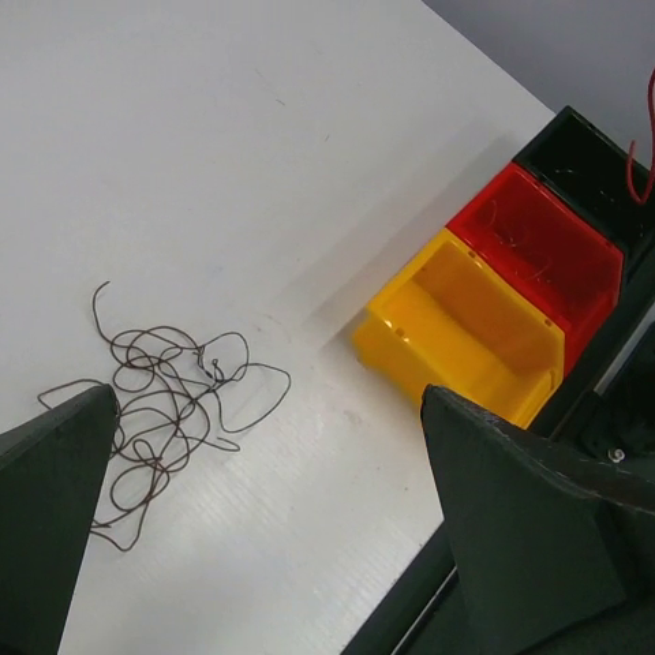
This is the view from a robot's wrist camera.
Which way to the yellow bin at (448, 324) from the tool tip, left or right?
Right
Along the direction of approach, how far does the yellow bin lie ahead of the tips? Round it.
0.26 meters
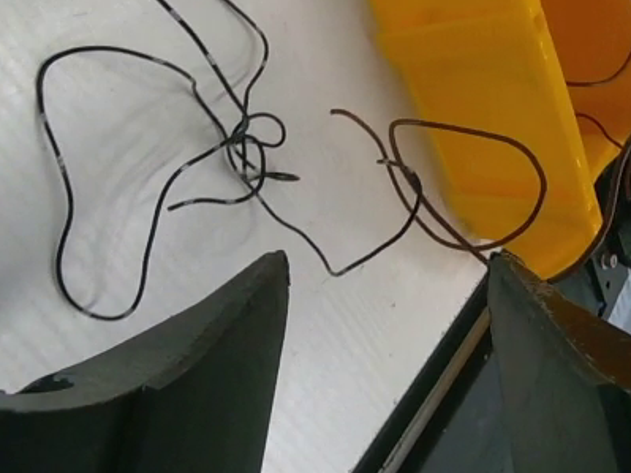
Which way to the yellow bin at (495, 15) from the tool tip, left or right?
Right
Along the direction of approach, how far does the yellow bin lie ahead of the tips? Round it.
0.12 meters
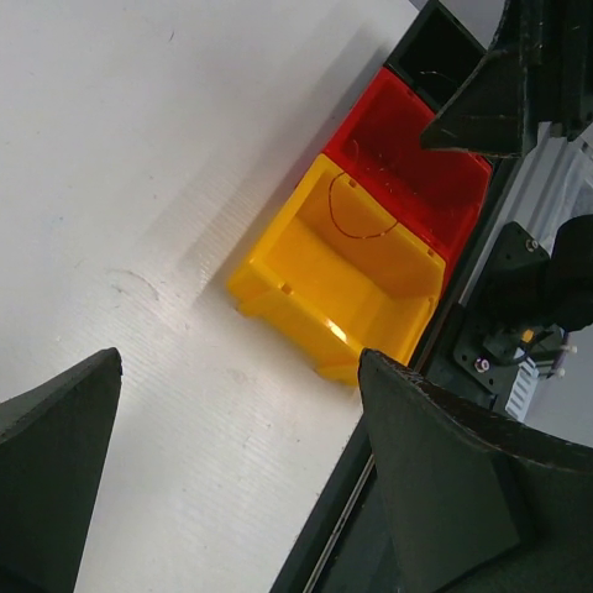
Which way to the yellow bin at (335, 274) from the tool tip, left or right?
Right
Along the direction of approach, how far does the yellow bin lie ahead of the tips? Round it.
0.22 meters
